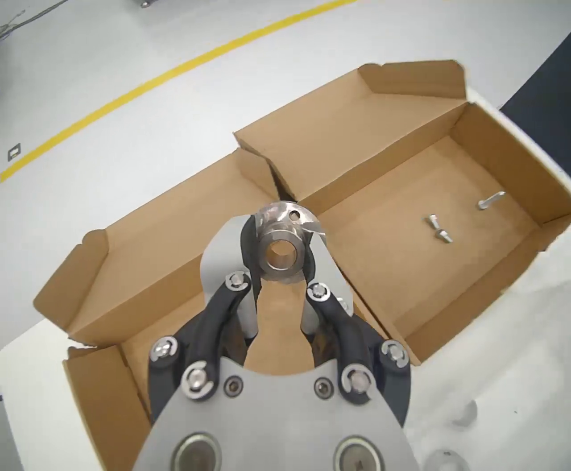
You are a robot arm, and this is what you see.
How far away does the spot at pixel (x=51, y=311) sit from the point where this was shot? In centimetres, please. Format: JSON
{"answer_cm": 24}
Which of these is closer to the viewer: the spot at pixel (x=172, y=329) or the flanged bushing located at (x=280, y=260)? Format: JSON
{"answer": "flanged bushing located at (x=280, y=260)"}
what is distance of the spot at pixel (x=173, y=299) to the camera
In centimetres, please. Format: JSON
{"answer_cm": 28}
I want to know how far the spot at pixel (x=463, y=248) is from the camera. In centimetres, please. Format: JSON
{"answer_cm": 29}
Which is closer to the camera if you compare the spot at pixel (x=235, y=163) and the spot at pixel (x=323, y=73)? Format: JSON
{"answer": "spot at pixel (x=235, y=163)"}
how far is the spot at pixel (x=323, y=73) from the flanged bushing located at (x=280, y=260) in real life
In centimetres, please. Format: JSON
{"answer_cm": 171}
Distance of the spot at pixel (x=76, y=150) from the lens? In centimetres, please. Format: JSON
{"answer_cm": 132}
